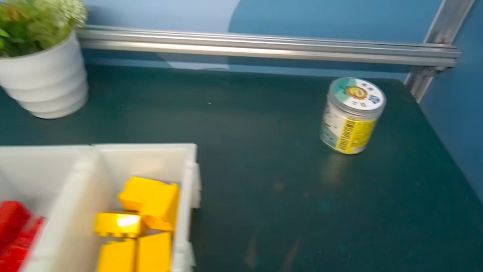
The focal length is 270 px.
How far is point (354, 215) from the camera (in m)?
0.368
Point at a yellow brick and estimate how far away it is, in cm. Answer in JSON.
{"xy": [123, 224], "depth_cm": 30.2}
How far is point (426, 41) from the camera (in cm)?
58.0
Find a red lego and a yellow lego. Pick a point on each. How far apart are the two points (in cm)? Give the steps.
Red lego: pixel (10, 218), depth ≈ 30.2 cm
Yellow lego: pixel (117, 253), depth ≈ 28.1 cm
Offset across the image ≈ 13.4 cm
Depth offset = 30.2 - 28.1 = 2.1 cm
Distance = √(offset across the image² + depth offset²) = √(13.4² + 2.1²) = 13.6 cm
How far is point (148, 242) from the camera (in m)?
0.292
